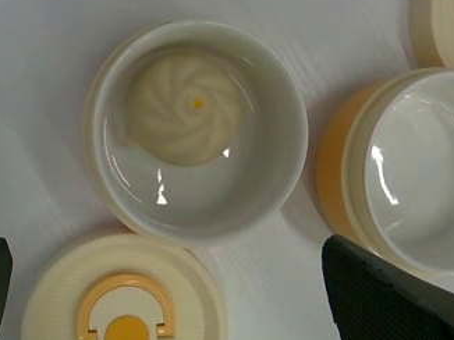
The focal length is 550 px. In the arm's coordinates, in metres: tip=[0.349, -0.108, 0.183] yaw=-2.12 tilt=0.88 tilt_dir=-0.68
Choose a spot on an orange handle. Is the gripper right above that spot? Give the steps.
Orange handle: at (124, 282)
Where the gripper would land: (125, 221)
Offset right in the image ≈ 0.003 m
Offset up in the image ≈ -0.036 m
Image right, in the arm's axes = (cos(yaw), sin(yaw)) = (cos(-2.12), sin(-2.12)) = (-0.522, -0.853)
Image up, in the arm's axes = (-sin(yaw), cos(yaw)) = (0.853, -0.522)
Move = offset right × image right + offset up × image up = 0.003 × (-0.522, -0.853) + (-0.036) × (0.853, -0.522) = (-0.032, 0.016) m
New position = tip + move = (0.349, -0.108) + (-0.032, 0.016) = (0.317, -0.092) m
Length of the move = √((-0.032)² + 0.016²) = 0.036 m
Lined up (within 0.02 m)? 0.036 ≥ 0.02, so no
